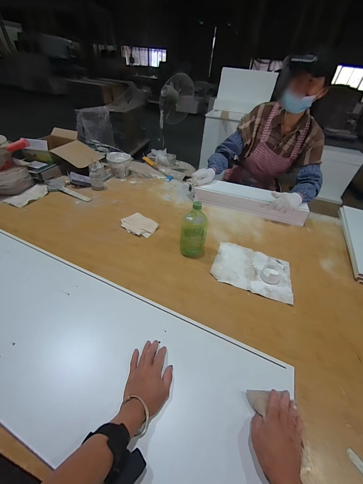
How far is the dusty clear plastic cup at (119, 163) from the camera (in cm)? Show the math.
Endpoints: (119, 152), (119, 178)
Actual span ≈ 16.1 cm
Apparent span = 178 − 152 = 26 px
Focal length ≈ 200 px
Depth = focal length × actual span ÷ apparent span = 200 × 16.1 ÷ 26 = 123.8 cm
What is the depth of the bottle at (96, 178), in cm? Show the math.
Endpoints: (93, 162), (98, 191)
Actual span ≈ 15.4 cm
Apparent span = √((98 − 93)² + (191 − 162)²) = 29 px
Depth = focal length × actual span ÷ apparent span = 200 × 15.4 ÷ 29 = 106.2 cm
